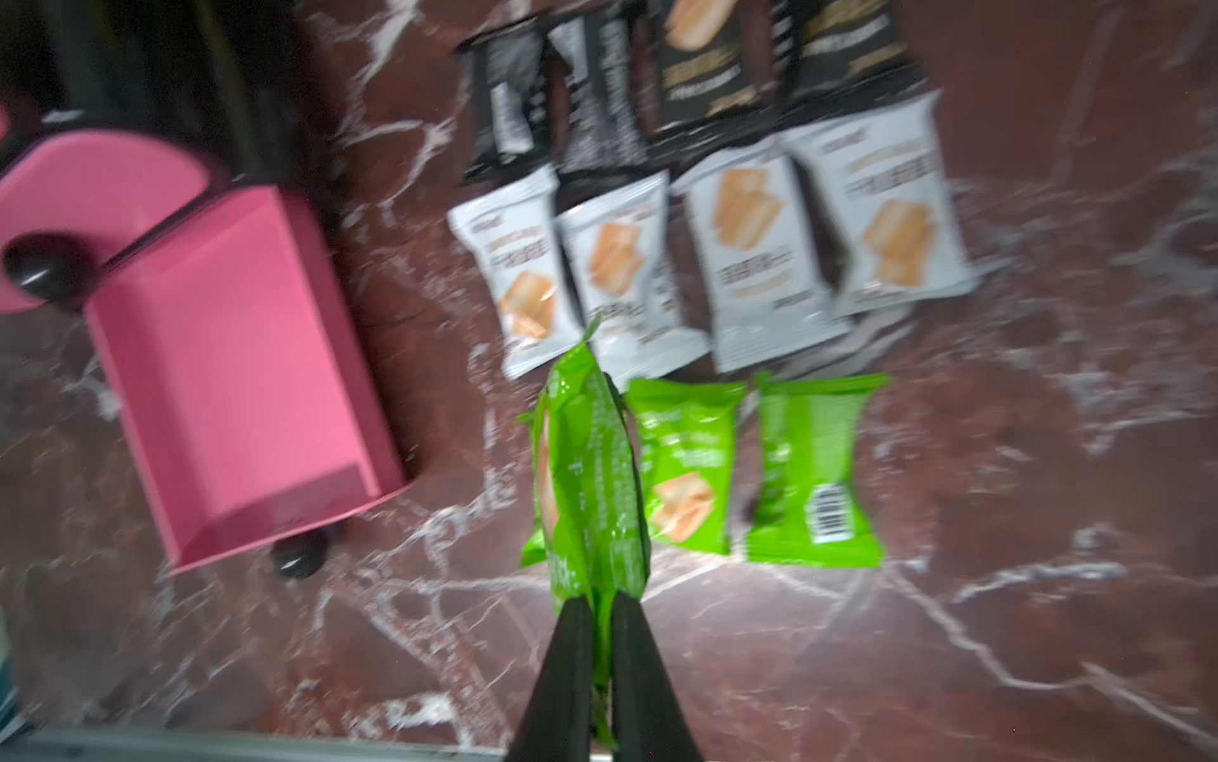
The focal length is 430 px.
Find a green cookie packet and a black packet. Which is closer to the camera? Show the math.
Green cookie packet: at (809, 525), depth ≈ 17.7 cm
Black packet: at (505, 51), depth ≈ 20.0 cm
Comparison: 17.7 < 20.0
Closer: green cookie packet
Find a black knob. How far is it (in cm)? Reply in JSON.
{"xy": [298, 554], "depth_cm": 25.3}
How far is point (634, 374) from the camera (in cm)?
20.4
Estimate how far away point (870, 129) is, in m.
0.17
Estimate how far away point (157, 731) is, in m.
0.35
